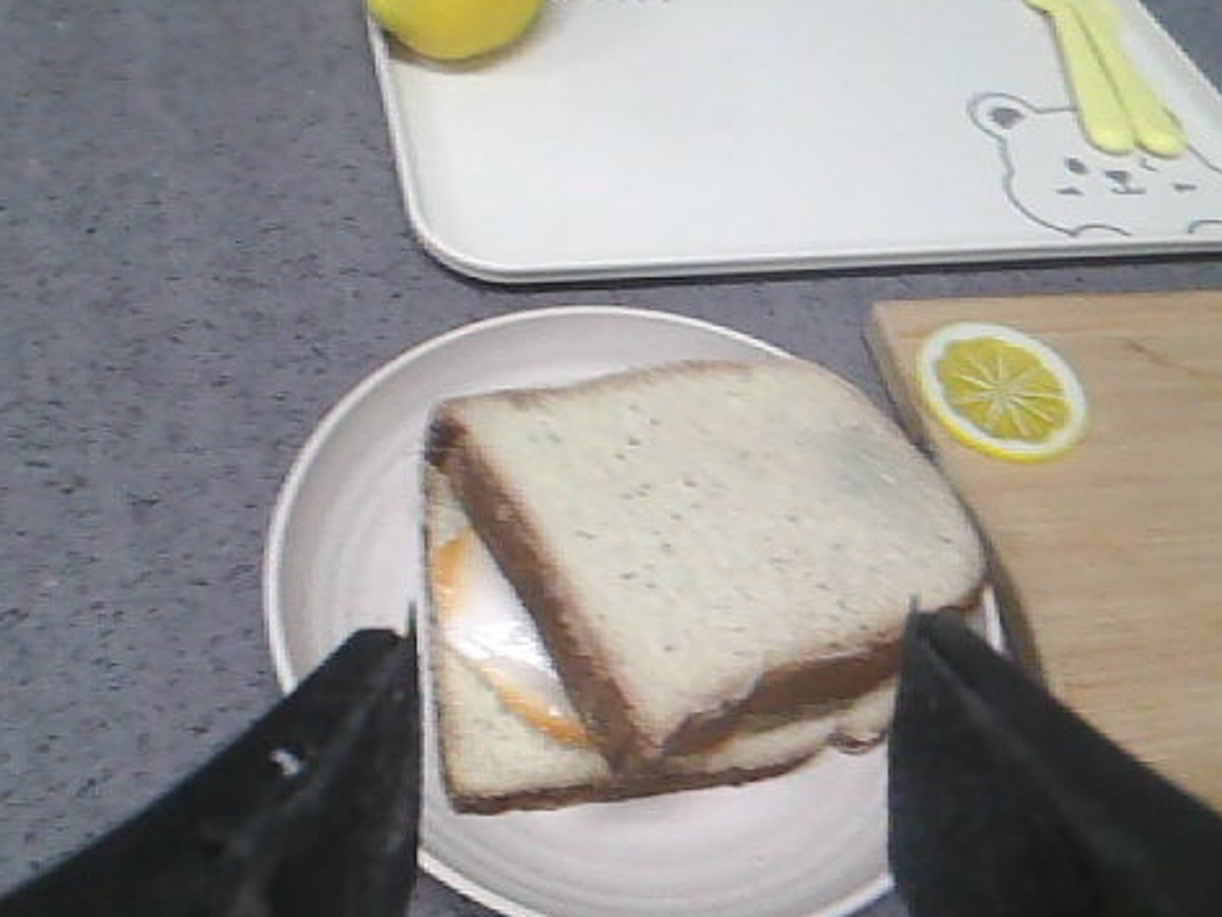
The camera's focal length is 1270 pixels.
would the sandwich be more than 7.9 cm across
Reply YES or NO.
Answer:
YES
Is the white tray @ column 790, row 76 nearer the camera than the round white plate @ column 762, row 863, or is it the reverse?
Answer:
the round white plate
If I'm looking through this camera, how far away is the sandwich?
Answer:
about 31.6 cm
